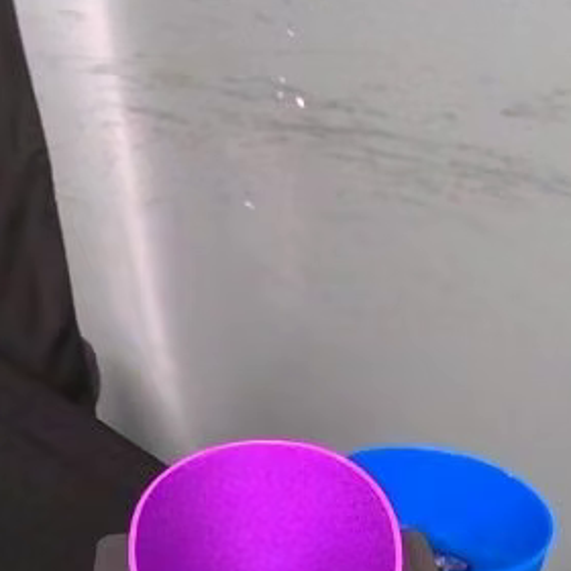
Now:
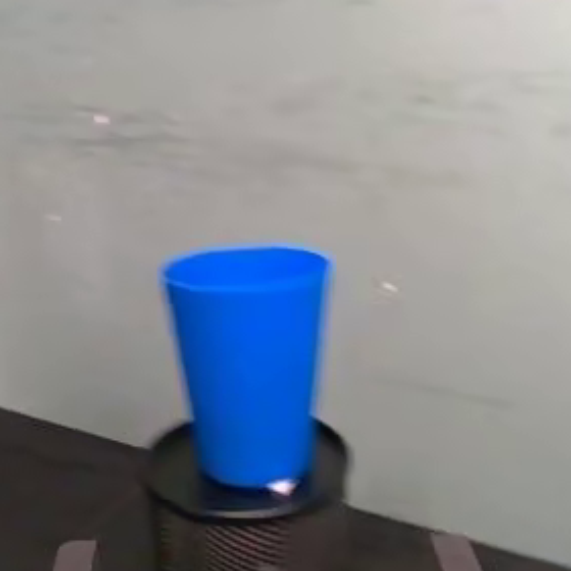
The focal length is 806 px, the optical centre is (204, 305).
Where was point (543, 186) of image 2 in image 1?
out of view
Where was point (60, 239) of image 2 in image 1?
[253, 227]
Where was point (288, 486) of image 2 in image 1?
out of view
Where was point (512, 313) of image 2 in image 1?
out of view
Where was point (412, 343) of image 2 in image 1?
out of view
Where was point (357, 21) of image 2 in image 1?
out of view
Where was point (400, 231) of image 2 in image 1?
out of view
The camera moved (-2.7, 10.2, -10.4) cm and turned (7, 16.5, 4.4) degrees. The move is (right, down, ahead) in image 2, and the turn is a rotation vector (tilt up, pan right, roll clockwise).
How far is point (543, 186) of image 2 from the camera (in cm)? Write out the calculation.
Same point in image 1: out of view, so can't triangulate
Depth: about 60.1 cm
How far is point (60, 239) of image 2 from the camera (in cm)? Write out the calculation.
Same point in image 1: (253, 227)
Lens distortion: small
Without the rotation = (253, 227) rotated by (-7, -16.5, -4.4) degrees = (15, 331)
Shift in y = 331 - 239 = 92 px
Pixels from centre = 331 - 305 = 26 px
Depth = (focal length * move down - pixels from centre * move ahead) / shift = (806 * 10.2 - 26 * (-10.4)) / 92 = (8221.2 - (-270.4)) / 92 = 8491.6 / 92 = 92.3 cm
